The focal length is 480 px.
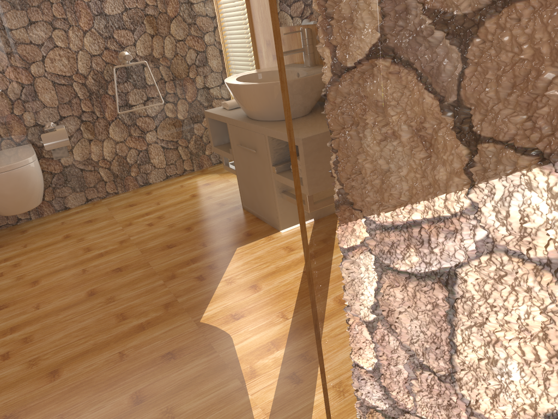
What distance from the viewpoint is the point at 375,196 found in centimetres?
49

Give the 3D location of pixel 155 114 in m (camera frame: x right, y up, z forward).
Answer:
(-0.90, 0.69, 3.50)

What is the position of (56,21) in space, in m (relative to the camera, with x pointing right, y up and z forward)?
(-1.40, 1.18, 3.04)

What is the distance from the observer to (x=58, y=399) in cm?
163

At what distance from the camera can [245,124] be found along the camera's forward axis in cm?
254

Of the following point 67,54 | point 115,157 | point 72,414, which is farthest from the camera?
point 115,157

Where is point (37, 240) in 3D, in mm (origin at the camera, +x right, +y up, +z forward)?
(-1478, -189, 2962)

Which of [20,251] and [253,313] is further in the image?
[20,251]

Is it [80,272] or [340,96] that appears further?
[80,272]

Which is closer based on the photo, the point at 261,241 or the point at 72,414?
the point at 72,414

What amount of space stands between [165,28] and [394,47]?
130 inches

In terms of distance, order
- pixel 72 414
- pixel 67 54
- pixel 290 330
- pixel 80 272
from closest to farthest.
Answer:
pixel 72 414
pixel 290 330
pixel 80 272
pixel 67 54

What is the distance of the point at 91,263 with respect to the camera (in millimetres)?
2560

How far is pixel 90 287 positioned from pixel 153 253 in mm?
367

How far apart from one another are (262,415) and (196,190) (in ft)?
7.10

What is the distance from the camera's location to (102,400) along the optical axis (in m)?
1.60

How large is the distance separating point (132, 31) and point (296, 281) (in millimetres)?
2194

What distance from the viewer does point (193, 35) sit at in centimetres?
349

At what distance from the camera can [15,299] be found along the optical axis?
232cm

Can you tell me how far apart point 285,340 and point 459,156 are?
1.47m

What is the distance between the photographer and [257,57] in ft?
10.6

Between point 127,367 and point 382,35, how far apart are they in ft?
5.35

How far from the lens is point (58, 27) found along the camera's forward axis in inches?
120
